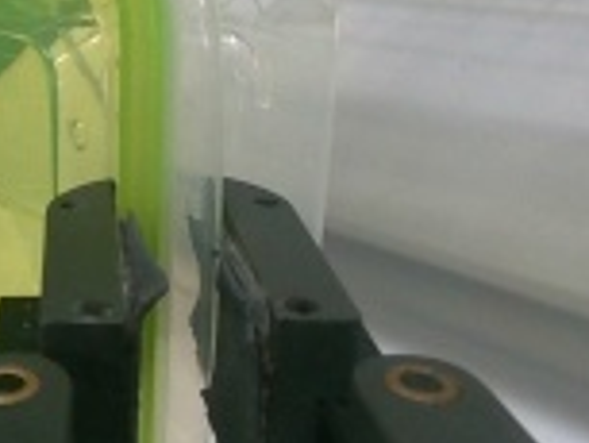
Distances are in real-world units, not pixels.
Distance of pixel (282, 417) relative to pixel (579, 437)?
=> 24.0 cm
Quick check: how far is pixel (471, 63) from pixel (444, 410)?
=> 34.6 cm
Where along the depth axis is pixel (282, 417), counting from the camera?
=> 7.6 cm
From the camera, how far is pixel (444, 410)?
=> 7.0 cm
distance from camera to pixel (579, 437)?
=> 29.3 cm
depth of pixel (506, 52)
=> 39.7 cm
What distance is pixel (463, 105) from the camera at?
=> 38.5 cm
